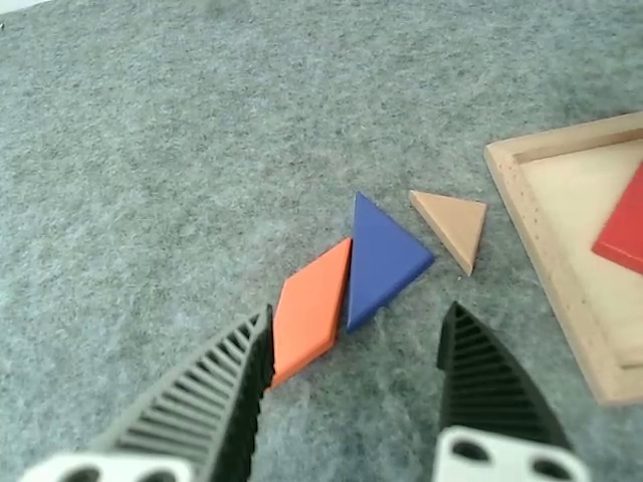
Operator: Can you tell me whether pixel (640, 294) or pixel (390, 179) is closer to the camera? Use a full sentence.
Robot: Comparing how far pixel (640, 294) and pixel (390, 179) are from the camera, the nearer is pixel (640, 294).
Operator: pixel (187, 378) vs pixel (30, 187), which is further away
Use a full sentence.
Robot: Looking at pixel (187, 378) and pixel (30, 187), the one further back is pixel (30, 187).
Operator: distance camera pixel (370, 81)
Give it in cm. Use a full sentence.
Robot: From the look of it, pixel (370, 81) is 25.5 cm from the camera.
